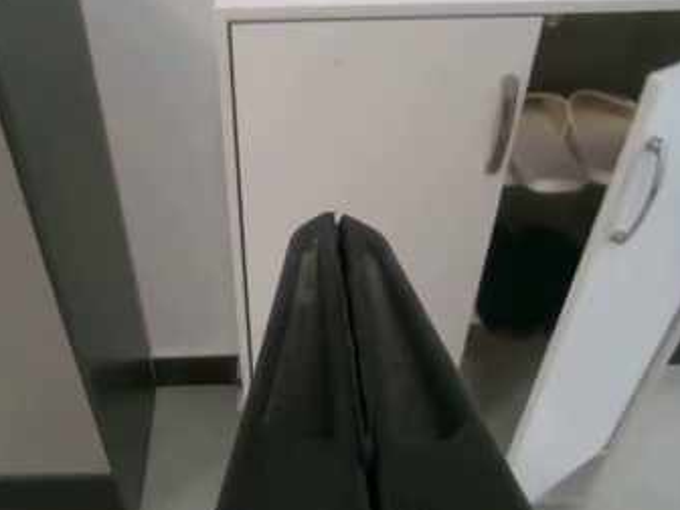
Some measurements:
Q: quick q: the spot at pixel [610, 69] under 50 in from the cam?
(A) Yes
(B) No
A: (A) Yes
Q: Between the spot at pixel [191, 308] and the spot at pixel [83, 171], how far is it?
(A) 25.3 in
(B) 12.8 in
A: (B) 12.8 in
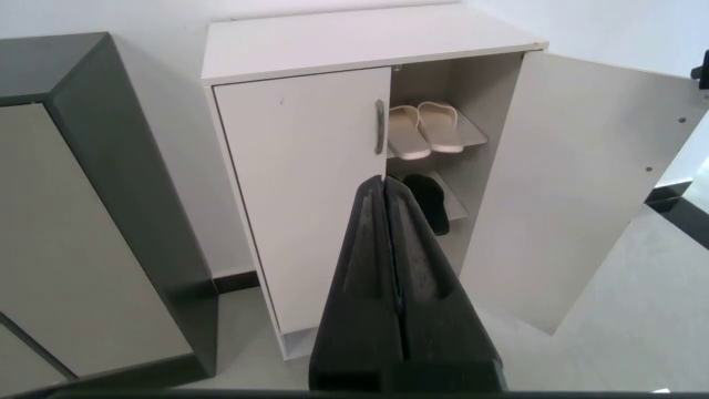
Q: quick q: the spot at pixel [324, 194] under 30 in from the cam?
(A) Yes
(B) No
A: (A) Yes
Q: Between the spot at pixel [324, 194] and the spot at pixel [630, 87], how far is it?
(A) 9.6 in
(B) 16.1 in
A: (B) 16.1 in
